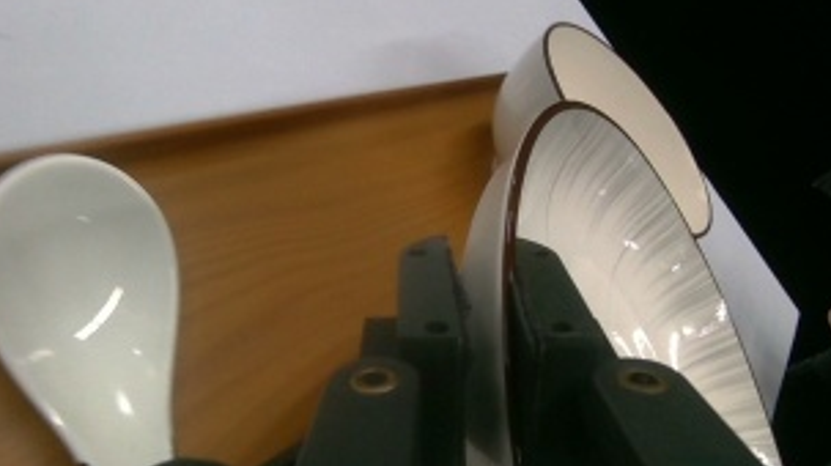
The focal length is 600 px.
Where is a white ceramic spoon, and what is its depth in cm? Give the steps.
Location: (72, 264)
Edges: (4, 173), (169, 416)
Span in the image = sqrt((169 - 4)^2 + (416 - 173)^2) = 294 px
Real span ≈ 6.5 cm
Distance from the camera = focal length * real span / span in the image = 600 * 6.5 / 294 = 13.3 cm
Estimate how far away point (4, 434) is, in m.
0.124
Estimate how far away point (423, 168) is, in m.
0.260
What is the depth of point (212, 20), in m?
0.227
